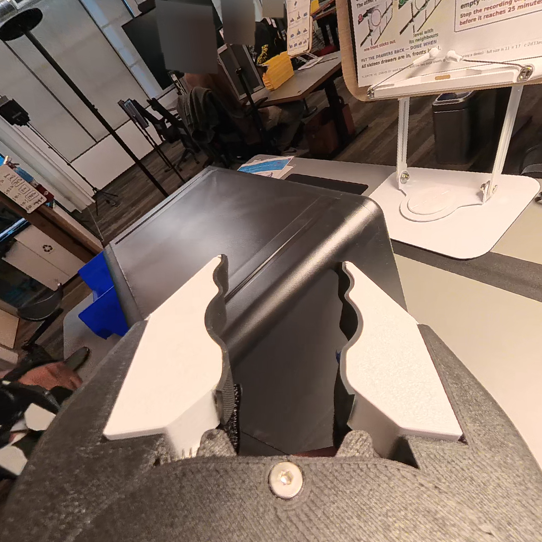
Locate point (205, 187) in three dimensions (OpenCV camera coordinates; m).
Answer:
(-0.066, -0.087, 0.304)

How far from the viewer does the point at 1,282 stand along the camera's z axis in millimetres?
4103

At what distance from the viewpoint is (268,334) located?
0.470 ft

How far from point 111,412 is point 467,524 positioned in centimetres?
7.3

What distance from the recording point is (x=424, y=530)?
0.134 ft

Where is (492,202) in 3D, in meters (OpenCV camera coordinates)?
(0.307, -0.094, 0.374)

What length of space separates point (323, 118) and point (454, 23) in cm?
284.2

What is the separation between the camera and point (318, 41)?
16.204 ft

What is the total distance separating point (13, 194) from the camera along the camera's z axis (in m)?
2.21

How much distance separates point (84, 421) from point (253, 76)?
2.34 metres

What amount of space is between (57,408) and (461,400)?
422mm

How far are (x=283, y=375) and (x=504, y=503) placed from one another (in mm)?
120

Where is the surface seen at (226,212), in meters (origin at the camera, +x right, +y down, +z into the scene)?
(-0.035, -0.047, 0.236)

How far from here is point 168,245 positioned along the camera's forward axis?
247mm

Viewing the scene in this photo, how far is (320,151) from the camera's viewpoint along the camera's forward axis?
8.972 ft

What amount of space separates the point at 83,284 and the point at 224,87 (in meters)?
2.79

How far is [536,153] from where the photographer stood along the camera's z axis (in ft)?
1.29

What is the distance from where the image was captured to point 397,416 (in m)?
0.06
